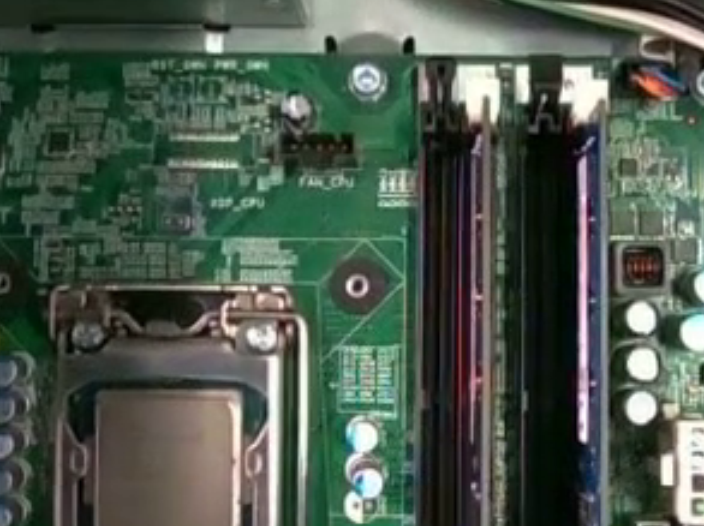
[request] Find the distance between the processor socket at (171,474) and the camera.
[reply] approximately 19.4 cm
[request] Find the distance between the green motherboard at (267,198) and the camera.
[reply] approximately 20.5 cm
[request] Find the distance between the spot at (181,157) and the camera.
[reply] approximately 20.7 cm
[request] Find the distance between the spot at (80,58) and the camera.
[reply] approximately 21.1 cm
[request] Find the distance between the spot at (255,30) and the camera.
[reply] approximately 21.6 cm
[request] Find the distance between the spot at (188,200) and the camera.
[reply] approximately 20.6 cm
